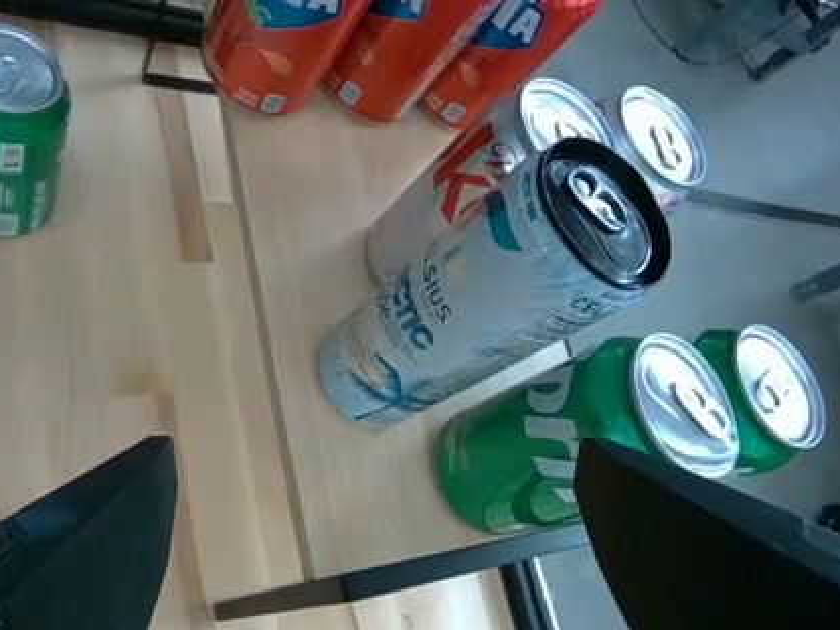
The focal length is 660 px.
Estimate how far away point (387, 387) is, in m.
0.28
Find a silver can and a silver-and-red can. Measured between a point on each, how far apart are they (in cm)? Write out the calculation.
Silver can: at (545, 114), depth ≈ 26.8 cm
Silver-and-red can: at (656, 138), depth ≈ 30.0 cm
Gap across the image ≈ 6.2 cm
Depth gap = 30.0 − 26.8 = 3.2 cm
Distance = √(gap across the image² + depth gap²) = √(6.2² + 3.2²) = 7.0 cm
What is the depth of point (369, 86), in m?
0.36
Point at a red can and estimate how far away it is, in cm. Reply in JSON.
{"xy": [527, 29], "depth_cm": 35.0}
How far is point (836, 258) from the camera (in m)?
2.71
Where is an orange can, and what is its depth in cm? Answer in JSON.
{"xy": [276, 39], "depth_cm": 30.8}
